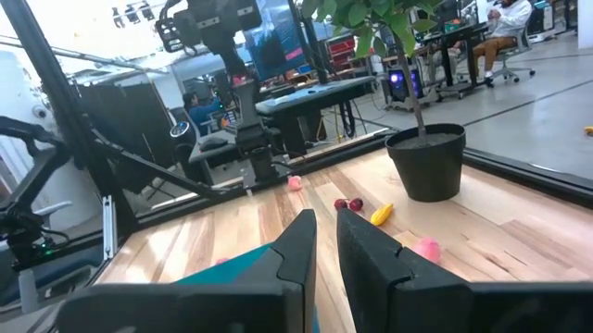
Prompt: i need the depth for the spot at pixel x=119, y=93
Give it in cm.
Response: ~356.8 cm.

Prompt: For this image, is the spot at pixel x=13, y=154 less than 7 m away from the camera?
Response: Yes.

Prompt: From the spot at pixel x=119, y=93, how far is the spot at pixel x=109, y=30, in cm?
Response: ~100.3 cm.

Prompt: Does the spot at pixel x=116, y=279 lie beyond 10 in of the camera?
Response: Yes.

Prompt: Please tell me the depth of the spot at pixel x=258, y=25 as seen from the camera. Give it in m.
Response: ~0.553 m.

